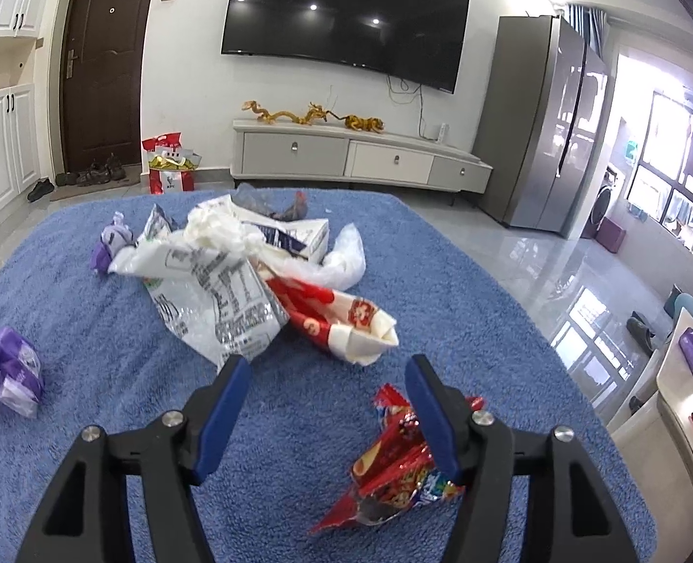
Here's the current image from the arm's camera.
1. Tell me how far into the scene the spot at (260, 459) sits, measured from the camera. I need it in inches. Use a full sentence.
By my estimate, the spot at (260, 459) is 5.2 in from the camera.
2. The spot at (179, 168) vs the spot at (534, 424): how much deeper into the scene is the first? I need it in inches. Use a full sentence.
Measured from the camera, the spot at (179, 168) sits behind the spot at (534, 424) by 46.0 in.
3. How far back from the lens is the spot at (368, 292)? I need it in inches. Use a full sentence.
From where the picture was taken, the spot at (368, 292) is about 10.4 in away.
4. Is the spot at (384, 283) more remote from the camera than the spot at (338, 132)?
No.
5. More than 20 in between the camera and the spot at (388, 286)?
No.
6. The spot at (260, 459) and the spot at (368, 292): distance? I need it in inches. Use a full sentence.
distance from the spot at (260, 459) to the spot at (368, 292) is roughly 6.6 in
